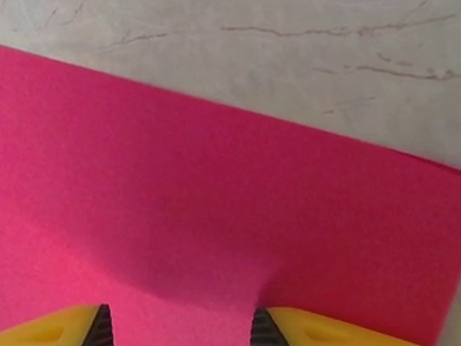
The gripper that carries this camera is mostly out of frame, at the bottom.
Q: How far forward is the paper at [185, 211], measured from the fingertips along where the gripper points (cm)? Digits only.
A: 0.7
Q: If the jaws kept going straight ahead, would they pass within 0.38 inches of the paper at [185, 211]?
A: no
